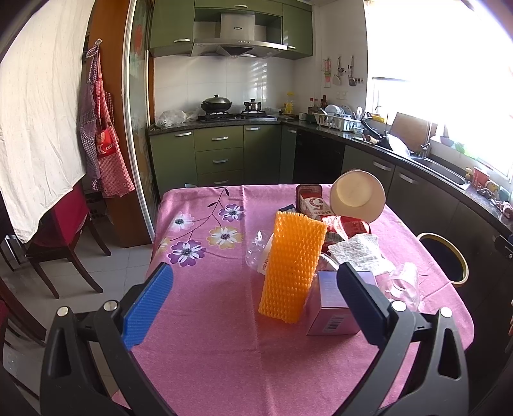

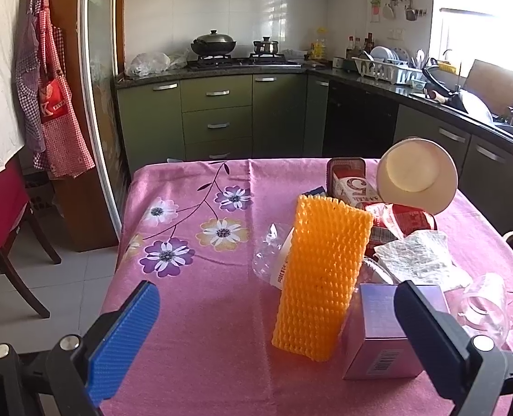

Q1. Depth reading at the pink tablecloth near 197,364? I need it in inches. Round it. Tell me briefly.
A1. About 9 inches from the camera.

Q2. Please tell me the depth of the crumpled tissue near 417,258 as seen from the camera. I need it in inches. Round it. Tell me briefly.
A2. Depth: 11 inches.

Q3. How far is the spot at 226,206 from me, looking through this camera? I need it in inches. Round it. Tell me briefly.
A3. 18 inches.

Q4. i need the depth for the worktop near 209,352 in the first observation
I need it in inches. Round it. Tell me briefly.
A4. Roughly 8 inches.

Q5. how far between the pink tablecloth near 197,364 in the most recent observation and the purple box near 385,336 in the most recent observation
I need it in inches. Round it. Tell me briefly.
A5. Roughly 7 inches.

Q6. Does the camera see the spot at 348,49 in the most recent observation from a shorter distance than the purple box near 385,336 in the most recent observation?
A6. Nope

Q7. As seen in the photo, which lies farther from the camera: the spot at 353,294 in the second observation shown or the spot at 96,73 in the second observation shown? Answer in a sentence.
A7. The more distant is the spot at 96,73 in the second observation shown.

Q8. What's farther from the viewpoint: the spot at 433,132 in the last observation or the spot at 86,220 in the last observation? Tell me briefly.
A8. the spot at 86,220 in the last observation

